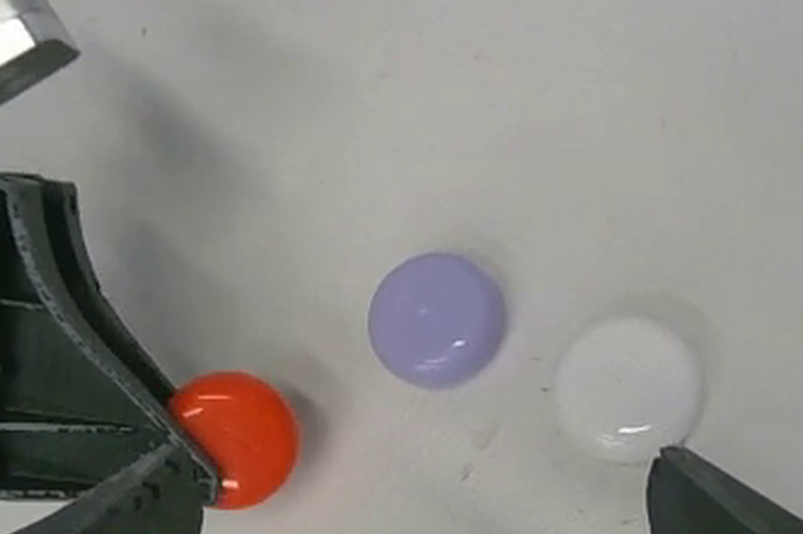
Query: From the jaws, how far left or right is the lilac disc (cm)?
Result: right 0.3
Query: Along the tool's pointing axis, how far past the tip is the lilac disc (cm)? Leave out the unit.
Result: 14.4
